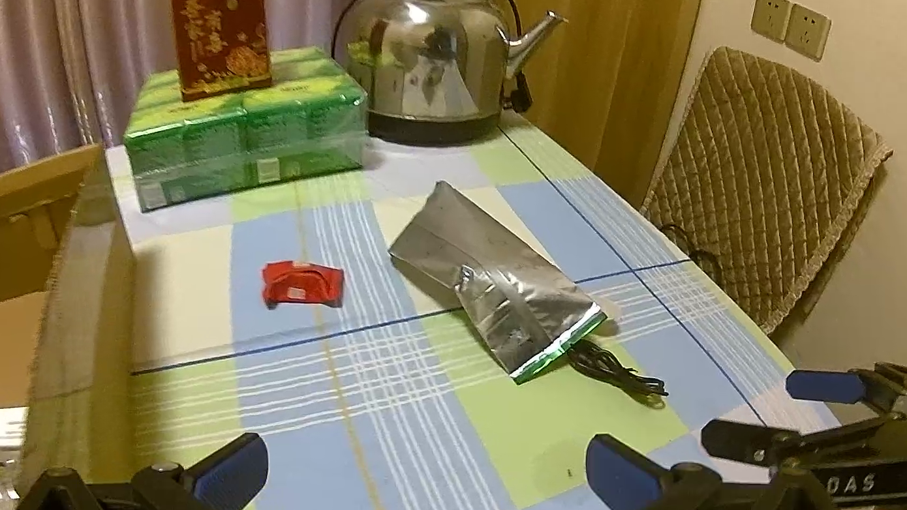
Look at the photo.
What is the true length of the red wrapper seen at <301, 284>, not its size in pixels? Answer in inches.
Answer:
2.6
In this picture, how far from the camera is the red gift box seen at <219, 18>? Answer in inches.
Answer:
15.7
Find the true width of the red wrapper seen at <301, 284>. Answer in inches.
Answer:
1.3
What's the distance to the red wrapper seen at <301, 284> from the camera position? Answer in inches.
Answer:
14.9
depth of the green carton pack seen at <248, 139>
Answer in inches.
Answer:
18.0
